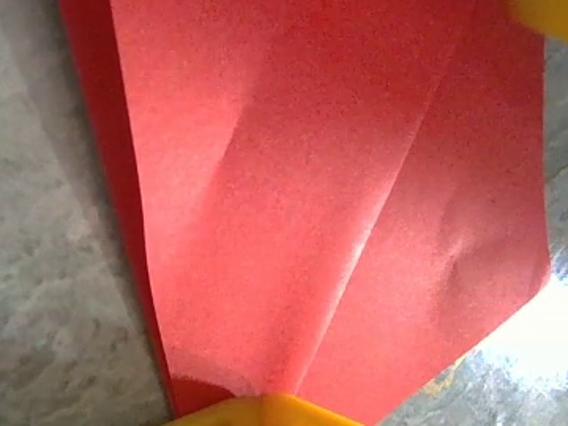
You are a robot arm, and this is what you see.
Q1. Is the surface at 283,51 less than 0.13 metres out from the lens? (yes/no)
A1. Yes.

Q2. For this image, is the camera closer to the surface at 494,112 or not, when compared with the surface at 134,328? (yes/no)
A2. No.

Q3. How much distance separates the camera from the surface at 115,381?
A3. 0.075 metres.

Q4. In the actual world, the surface at 22,149 is how far from the surface at 134,328?
A4. 0.027 metres.

Q5. At what distance from the camera does the surface at 354,291 appear?
A5. 0.102 metres.

